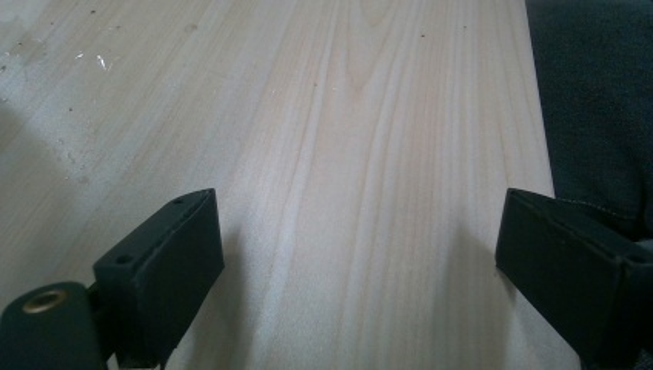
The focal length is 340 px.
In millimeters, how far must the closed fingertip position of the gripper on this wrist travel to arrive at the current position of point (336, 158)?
19

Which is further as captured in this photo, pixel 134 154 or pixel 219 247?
pixel 134 154

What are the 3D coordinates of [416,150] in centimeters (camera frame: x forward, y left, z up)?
(12.1, -3.3, 1.3)

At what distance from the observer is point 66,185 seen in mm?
113

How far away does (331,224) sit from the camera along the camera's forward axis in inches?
4.24

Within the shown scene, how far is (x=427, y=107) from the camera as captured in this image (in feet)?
0.43

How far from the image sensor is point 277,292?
0.320 feet

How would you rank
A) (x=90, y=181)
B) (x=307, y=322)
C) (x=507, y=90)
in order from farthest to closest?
(x=507, y=90), (x=90, y=181), (x=307, y=322)

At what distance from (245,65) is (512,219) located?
0.12 metres

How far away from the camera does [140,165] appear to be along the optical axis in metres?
0.12

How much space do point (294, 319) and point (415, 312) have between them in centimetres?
3.4

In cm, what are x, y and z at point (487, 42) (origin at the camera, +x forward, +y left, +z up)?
(14.9, -7.2, 6.4)

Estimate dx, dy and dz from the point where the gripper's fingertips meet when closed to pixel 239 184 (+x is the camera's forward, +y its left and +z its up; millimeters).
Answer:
(1, 39, 8)

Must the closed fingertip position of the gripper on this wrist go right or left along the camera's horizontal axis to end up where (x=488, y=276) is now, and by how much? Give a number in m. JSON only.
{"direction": "right", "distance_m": 0.039}

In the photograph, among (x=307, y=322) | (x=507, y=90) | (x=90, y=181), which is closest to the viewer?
(x=307, y=322)

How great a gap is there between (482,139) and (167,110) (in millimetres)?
121

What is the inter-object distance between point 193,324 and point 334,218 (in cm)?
5.1

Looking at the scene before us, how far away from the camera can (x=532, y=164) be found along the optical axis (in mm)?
119

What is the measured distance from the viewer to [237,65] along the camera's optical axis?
0.461ft

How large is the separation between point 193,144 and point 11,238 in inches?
2.43

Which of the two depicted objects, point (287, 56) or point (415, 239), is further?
point (287, 56)

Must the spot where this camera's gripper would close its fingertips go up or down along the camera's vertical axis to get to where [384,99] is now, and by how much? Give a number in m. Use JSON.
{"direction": "up", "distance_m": 0.041}

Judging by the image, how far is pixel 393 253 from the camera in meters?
0.10

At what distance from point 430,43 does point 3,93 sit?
0.580 ft

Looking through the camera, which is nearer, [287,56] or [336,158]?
[336,158]

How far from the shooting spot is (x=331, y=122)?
127mm

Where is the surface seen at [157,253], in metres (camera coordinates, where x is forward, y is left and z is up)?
(0.065, 0.033, -0.013)
